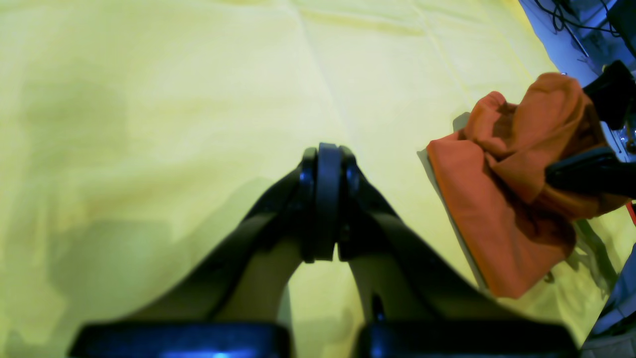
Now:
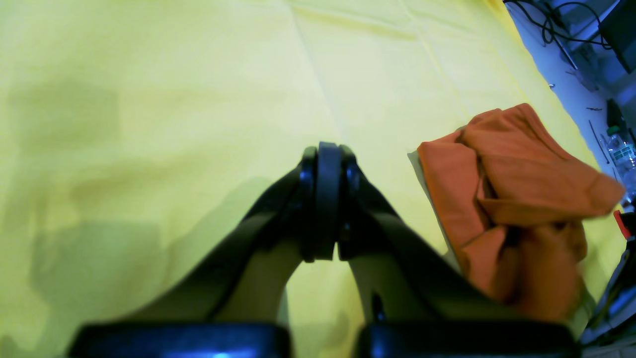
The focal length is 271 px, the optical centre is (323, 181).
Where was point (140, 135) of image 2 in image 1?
[148, 142]
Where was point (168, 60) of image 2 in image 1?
[174, 65]
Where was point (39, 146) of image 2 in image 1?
[49, 156]
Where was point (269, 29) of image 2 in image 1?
[274, 29]
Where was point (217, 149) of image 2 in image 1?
[224, 153]
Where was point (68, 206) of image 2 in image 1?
[80, 215]
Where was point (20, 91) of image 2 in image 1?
[29, 101]
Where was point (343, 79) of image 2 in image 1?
[349, 77]
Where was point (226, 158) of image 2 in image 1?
[234, 162]
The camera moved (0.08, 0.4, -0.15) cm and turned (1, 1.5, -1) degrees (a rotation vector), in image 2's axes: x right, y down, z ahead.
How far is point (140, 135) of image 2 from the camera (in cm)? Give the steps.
In image 1: (148, 142)
Lens distortion: small
With the camera's turn undone = (148, 142) rotated by (-1, -1.5, 1) degrees = (139, 143)
Shift in y = 143 − 135 = 8 px, too small to triangulate
Depth ≈ 14.4 cm
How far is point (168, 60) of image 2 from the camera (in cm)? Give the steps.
In image 1: (174, 65)
Lens distortion: small
With the camera's turn undone = (174, 65) rotated by (-1, -1.5, 1) degrees = (168, 66)
Shift in y = 66 − 60 = 6 px, too small to triangulate
Depth ≈ 17.0 cm
